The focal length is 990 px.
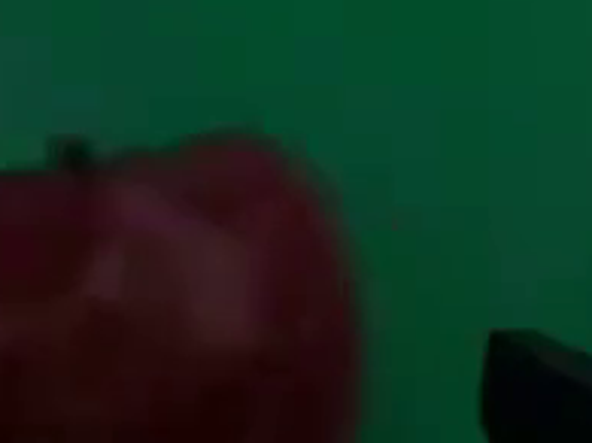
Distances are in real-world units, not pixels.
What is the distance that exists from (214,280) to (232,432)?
0.02m

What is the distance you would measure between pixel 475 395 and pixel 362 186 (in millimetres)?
43

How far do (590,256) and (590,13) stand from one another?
4.8 centimetres

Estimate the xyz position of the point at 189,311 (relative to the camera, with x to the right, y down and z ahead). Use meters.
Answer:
(-0.014, 0.012, 0.127)

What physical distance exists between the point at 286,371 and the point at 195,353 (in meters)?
0.01

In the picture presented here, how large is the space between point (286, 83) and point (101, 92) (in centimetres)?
3.6

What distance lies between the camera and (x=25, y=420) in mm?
124

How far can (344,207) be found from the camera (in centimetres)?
19.4

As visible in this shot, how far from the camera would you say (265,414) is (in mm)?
134

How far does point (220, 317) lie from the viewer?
12.9 centimetres

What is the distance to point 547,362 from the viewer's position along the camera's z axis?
10.3 cm

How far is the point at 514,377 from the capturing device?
0.11 m

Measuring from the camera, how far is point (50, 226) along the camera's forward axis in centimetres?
12.6

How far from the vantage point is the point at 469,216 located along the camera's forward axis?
0.20 metres

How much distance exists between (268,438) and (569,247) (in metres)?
0.09

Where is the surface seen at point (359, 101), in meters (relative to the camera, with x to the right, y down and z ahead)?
(0.011, -0.023, 0.197)

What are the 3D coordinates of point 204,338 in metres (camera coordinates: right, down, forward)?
(-0.012, 0.015, 0.128)

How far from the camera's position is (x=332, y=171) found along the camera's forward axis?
19.4 cm
